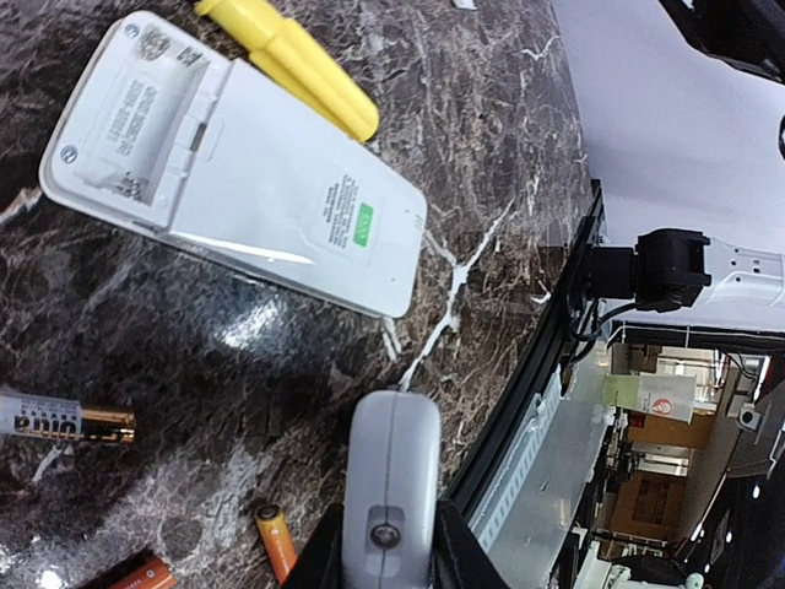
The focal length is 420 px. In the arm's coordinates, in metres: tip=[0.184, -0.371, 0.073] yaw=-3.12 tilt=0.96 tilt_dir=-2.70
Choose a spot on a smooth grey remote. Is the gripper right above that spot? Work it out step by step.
Smooth grey remote: at (390, 460)
Going straight down, the gripper lands at: (245, 450)
Offset right in the picture: about -0.016 m (as if seen from straight overhead; perspective puts the point's pixel right of the landing spot)
Offset up in the picture: about 0.026 m (as if seen from straight overhead; perspective puts the point's pixel below the landing spot)
Picture right, in the arm's axes = (cos(yaw), sin(yaw)) = (cos(-3.12), sin(-3.12)) = (-1.000, -0.022)
Picture up, in the arm's axes = (-sin(yaw), cos(yaw)) = (0.022, -1.000)
Move = offset right * picture right + offset up * picture up = -0.016 * (-1.000, -0.022) + 0.026 * (0.022, -1.000) = (0.017, -0.026) m
Goal = tip + move = (0.184, -0.371) + (0.017, -0.026) = (0.201, -0.397) m
Length of the move = sqrt(0.017^2 + (-0.026)^2) = 0.031 m
Lined up (within 0.02 m)? 0.031 >= 0.02, so no
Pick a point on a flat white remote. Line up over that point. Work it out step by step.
Flat white remote: at (283, 198)
Going straight down, the gripper lands at: (245, 450)
Offset right in the picture: about 0.007 m
Offset up in the picture: about 0.080 m
Picture right, in the arm's axes = (cos(yaw), sin(yaw)) = (cos(-3.12), sin(-3.12)) = (-1.000, -0.022)
Picture up, in the arm's axes = (-sin(yaw), cos(yaw)) = (0.022, -1.000)
Move = offset right * picture right + offset up * picture up = 0.007 * (-1.000, -0.022) + 0.080 * (0.022, -1.000) = (-0.005, -0.080) m
Goal = tip + move = (0.184, -0.371) + (-0.005, -0.080) = (0.179, -0.451) m
Length of the move = sqrt((-0.005)^2 + (-0.080)^2) = 0.080 m
Lined up already (within 0.02 m)? 0.080 >= 0.02, so no
